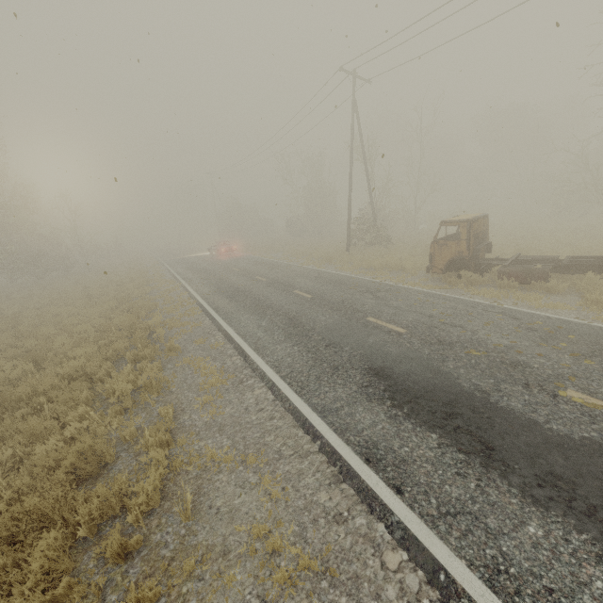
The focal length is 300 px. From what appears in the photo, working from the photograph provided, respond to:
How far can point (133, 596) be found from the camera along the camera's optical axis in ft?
9.87

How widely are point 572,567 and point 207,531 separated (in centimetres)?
386

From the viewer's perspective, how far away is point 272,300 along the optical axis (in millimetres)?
12625

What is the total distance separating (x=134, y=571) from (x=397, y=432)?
12.4ft

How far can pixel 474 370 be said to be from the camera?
5.89m

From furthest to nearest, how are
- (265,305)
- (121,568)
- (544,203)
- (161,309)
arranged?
(544,203) → (161,309) → (265,305) → (121,568)

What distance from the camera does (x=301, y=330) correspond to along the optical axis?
911 centimetres

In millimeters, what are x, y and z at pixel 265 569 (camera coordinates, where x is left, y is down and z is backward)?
(398, 2943, -3311)

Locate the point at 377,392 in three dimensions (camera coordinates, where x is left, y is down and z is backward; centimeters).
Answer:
(-144, 172, -571)

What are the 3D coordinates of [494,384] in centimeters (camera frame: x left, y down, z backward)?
(-345, 150, -541)

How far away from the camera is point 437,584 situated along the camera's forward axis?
9.64 ft

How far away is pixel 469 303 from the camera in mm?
9594

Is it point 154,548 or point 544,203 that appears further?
point 544,203

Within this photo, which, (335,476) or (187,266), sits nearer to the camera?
(335,476)

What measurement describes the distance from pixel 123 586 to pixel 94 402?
5094 mm

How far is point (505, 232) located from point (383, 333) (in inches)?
737

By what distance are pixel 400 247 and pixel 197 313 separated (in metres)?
14.6

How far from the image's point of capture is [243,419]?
229 inches

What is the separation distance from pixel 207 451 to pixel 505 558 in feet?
13.3

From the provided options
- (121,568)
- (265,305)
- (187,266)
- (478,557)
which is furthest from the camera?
(187,266)

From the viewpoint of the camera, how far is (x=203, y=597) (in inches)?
123

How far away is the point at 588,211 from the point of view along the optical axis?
2616 centimetres

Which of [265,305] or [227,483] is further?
[265,305]
